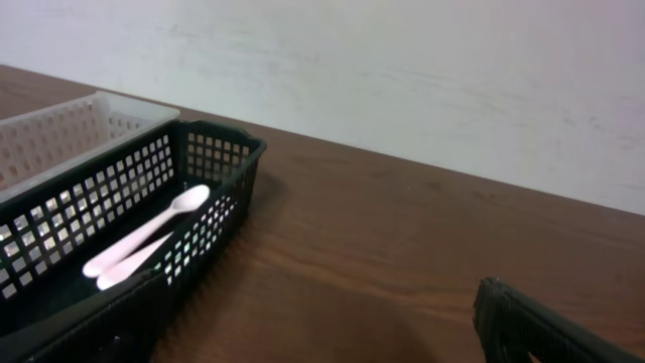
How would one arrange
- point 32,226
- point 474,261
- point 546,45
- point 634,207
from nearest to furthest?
point 32,226 < point 474,261 < point 546,45 < point 634,207

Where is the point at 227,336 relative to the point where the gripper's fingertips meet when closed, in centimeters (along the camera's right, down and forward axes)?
(-7.3, 8.9, 16.3)

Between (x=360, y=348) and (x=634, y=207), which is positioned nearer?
(x=360, y=348)

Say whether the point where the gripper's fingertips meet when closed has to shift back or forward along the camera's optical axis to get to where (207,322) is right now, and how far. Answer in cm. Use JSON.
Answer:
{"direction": "forward", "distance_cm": 17.1}

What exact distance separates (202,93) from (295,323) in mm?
489

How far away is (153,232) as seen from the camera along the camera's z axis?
0.321 m

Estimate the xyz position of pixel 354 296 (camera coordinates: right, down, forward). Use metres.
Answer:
(0.033, 0.111, 0.311)

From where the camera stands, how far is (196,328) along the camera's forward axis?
26.0cm

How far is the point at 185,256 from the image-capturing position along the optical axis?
0.250 meters

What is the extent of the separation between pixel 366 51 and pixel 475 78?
171 millimetres

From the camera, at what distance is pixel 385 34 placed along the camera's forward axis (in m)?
0.497

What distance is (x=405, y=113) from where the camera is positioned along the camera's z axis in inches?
21.44

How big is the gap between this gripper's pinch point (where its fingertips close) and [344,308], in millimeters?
220

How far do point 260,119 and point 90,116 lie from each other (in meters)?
0.279

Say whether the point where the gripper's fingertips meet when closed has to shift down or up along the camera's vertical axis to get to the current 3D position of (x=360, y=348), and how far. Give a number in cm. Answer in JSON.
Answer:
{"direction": "down", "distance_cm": 10.3}

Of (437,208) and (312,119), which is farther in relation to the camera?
(312,119)

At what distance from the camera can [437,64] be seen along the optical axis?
1.637 feet

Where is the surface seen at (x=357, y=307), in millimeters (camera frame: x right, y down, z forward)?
(35, 117, 301)

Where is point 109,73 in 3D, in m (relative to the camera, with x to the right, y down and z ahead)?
(-0.421, -0.214, 0.648)

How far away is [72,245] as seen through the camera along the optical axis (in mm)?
283

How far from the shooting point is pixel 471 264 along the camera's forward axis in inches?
14.71

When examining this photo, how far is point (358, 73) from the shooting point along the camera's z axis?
1.747ft

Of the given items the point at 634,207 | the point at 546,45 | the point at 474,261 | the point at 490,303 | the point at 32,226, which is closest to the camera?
the point at 490,303

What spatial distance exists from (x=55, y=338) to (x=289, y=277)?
0.875ft

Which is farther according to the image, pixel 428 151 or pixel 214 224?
pixel 428 151

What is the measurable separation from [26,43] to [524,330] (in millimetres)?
932

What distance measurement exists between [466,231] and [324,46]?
0.352 m
